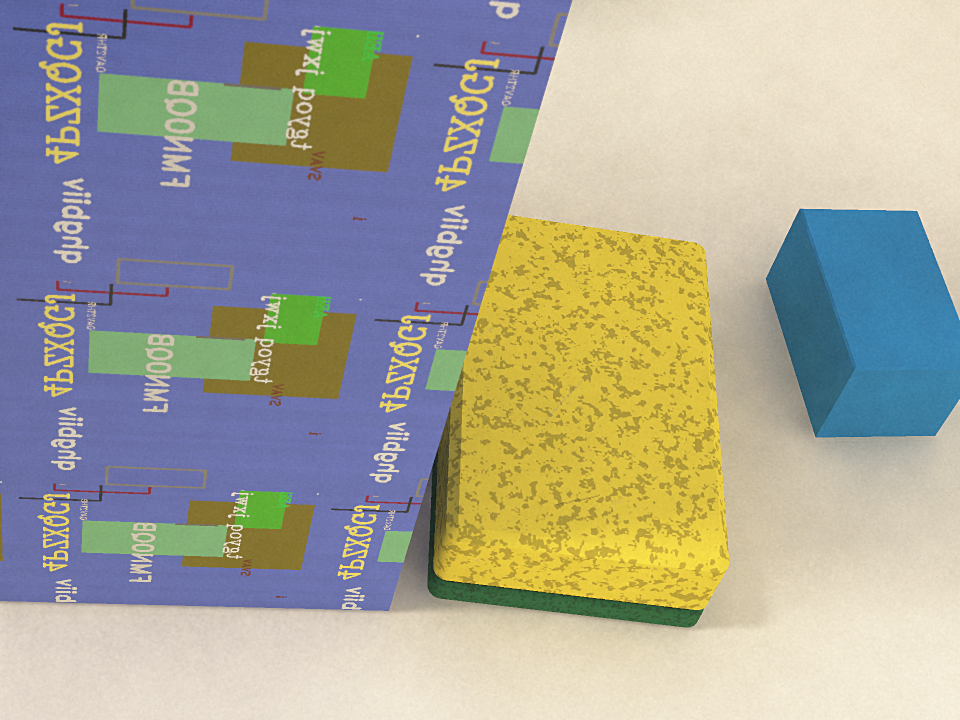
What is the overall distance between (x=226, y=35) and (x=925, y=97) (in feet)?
0.96

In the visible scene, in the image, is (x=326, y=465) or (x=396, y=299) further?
(x=326, y=465)

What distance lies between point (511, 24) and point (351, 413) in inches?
3.44

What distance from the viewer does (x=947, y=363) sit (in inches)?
15.25

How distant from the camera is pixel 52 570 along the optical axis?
331mm

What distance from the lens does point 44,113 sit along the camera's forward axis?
0.24 metres

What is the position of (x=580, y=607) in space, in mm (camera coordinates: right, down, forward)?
(20, 49, 358)

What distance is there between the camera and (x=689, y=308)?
0.39 meters

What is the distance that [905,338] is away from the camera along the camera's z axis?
390mm

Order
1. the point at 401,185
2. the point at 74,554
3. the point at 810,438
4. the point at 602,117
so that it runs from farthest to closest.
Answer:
the point at 602,117 → the point at 810,438 → the point at 74,554 → the point at 401,185

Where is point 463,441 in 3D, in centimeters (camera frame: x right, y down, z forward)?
(-0.3, 1.6, 35.2)

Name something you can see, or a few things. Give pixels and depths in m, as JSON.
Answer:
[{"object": "block", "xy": [867, 323], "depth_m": 0.390}]

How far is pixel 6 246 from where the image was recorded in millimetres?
261

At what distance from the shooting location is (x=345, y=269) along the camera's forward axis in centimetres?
27.1

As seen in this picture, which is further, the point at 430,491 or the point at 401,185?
the point at 430,491

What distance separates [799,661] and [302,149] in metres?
0.17

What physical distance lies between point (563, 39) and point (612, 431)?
0.472 ft

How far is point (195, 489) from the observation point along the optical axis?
31.4 centimetres
